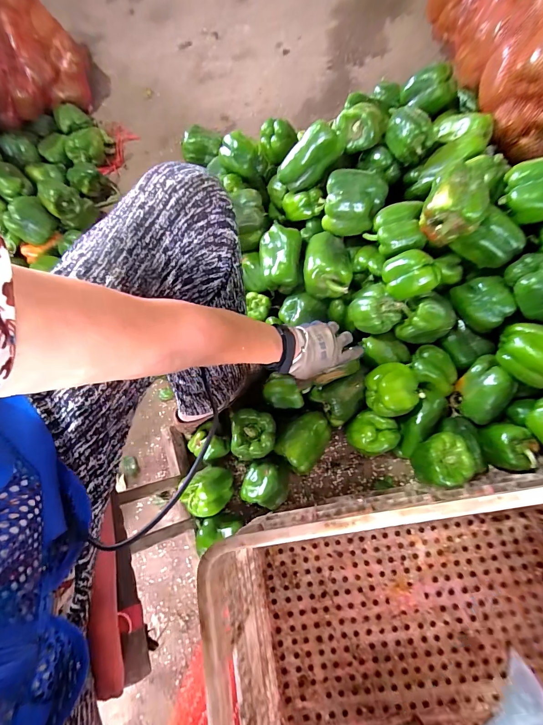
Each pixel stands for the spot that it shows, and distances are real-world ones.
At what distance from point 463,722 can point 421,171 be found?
0.906 metres

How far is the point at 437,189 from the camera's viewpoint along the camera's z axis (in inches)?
19.48

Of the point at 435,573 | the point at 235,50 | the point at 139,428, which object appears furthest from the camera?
the point at 235,50

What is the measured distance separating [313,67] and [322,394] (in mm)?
1031

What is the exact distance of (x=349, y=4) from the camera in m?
1.050

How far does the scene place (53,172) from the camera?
0.877 meters

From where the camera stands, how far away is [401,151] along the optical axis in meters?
0.603

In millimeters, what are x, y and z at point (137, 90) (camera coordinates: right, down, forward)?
(-412, -832, 1014)

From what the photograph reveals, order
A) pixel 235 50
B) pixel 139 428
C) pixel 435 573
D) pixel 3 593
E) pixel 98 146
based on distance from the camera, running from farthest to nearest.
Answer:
pixel 235 50 → pixel 98 146 → pixel 139 428 → pixel 435 573 → pixel 3 593

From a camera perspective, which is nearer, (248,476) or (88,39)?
(248,476)

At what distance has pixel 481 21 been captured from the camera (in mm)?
716

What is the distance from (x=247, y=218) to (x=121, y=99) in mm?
773

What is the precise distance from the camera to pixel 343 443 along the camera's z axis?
25.97 inches

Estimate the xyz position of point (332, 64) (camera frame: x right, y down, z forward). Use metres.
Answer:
(0.180, -0.883, 0.981)

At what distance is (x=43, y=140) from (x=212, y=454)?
0.974 m

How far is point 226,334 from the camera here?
32.7cm

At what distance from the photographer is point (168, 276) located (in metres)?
0.332

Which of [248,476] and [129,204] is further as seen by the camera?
[248,476]

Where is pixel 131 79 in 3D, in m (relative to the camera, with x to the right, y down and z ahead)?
(-0.428, -0.863, 1.009)

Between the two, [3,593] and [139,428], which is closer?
[3,593]

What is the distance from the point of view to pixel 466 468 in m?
0.508

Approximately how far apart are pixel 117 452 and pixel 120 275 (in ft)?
0.568

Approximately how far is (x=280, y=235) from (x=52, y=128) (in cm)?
84.2
